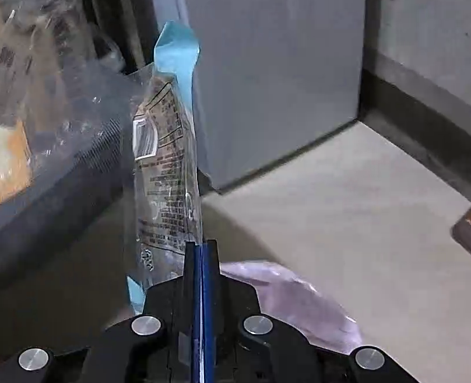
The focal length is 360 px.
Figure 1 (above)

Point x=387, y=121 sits 102 cm from the camera.
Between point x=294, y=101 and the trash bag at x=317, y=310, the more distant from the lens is point x=294, y=101.
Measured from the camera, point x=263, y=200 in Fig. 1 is 88 cm away.
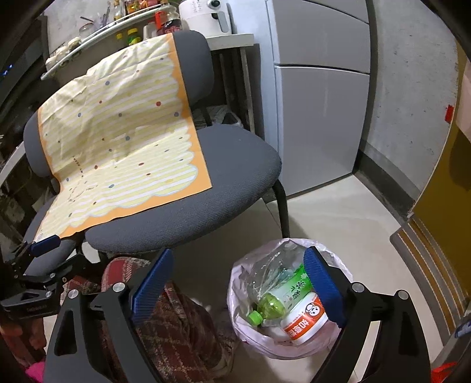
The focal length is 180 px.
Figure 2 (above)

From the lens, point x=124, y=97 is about 39 cm away.
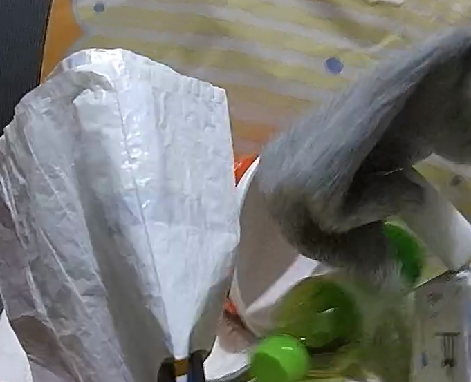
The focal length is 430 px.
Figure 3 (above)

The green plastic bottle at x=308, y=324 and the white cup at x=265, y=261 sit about 5 cm from each other.
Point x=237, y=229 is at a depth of 13 cm.
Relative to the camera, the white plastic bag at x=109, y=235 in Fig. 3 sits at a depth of 11 cm.
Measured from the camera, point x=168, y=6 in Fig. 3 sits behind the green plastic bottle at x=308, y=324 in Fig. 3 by 7 cm.
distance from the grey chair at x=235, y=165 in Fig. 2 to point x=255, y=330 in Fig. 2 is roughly 32 cm
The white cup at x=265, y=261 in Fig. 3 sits 27 cm from the camera.
